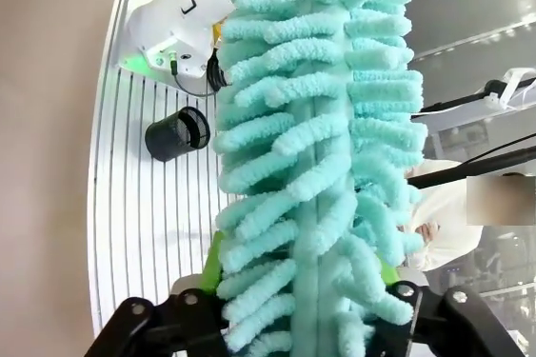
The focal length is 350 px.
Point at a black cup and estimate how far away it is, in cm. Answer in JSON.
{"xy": [184, 133], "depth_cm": 62.6}
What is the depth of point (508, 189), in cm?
116.8
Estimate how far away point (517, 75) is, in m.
0.96
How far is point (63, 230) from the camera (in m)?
0.34
